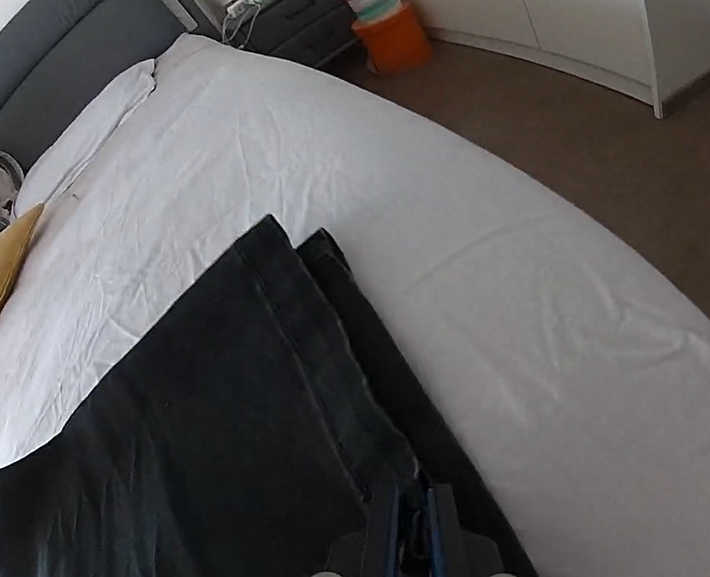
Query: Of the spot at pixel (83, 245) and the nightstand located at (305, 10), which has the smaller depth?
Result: It's the spot at pixel (83, 245).
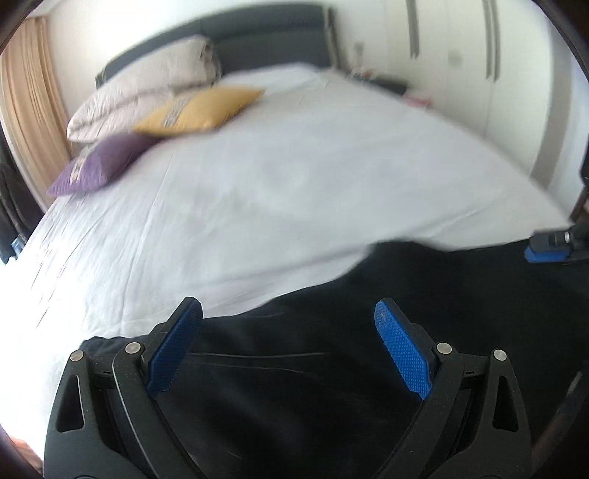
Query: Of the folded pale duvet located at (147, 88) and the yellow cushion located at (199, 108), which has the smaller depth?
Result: It's the yellow cushion.
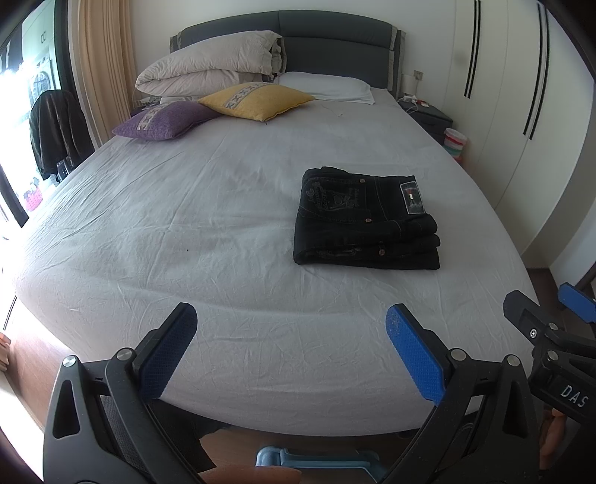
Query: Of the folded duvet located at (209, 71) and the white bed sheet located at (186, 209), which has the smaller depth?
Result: It's the white bed sheet.
